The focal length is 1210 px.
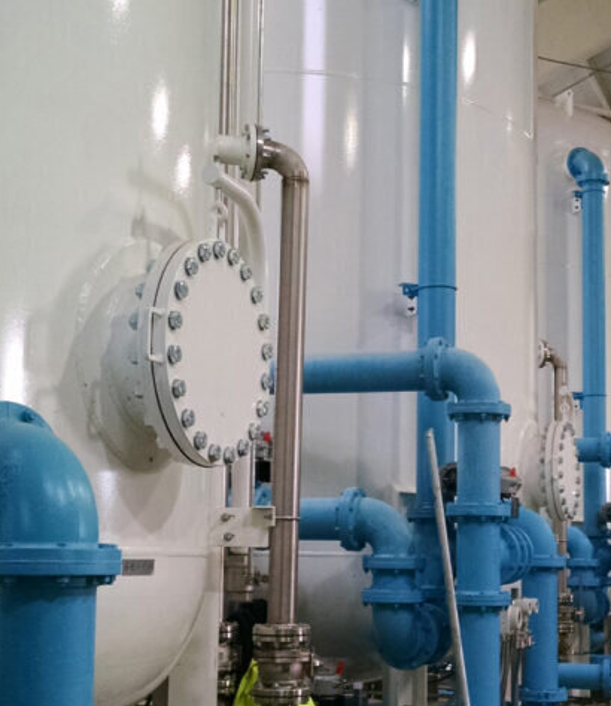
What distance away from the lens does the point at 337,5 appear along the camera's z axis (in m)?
5.24

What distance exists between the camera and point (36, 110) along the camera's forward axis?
222cm

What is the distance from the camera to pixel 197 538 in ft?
8.81

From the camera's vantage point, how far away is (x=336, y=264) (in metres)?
5.14

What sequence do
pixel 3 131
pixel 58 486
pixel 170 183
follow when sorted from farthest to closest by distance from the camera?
pixel 170 183 > pixel 3 131 > pixel 58 486

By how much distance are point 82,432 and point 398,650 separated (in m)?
2.69

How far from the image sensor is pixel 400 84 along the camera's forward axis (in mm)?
5229

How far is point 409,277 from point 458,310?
31 cm

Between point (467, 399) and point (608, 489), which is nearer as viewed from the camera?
point (467, 399)

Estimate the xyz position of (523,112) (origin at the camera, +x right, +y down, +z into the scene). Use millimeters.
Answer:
(1067, -1175, 5945)

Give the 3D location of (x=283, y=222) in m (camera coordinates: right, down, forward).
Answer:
(-0.05, -0.32, 3.01)

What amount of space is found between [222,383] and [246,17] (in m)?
1.17

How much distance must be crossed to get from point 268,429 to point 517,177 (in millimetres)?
1835

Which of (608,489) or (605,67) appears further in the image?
(605,67)

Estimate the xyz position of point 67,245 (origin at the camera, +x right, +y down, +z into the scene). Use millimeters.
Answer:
(-437, -198, 2252)

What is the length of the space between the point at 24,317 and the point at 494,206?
374 cm

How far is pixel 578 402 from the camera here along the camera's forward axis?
8.09 meters

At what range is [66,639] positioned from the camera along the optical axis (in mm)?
1745

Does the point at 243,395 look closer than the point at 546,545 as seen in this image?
Yes

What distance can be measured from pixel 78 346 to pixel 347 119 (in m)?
3.18

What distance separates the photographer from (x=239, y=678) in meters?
3.70

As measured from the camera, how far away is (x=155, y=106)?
252 centimetres

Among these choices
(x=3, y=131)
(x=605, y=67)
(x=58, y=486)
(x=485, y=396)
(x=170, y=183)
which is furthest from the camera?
(x=605, y=67)
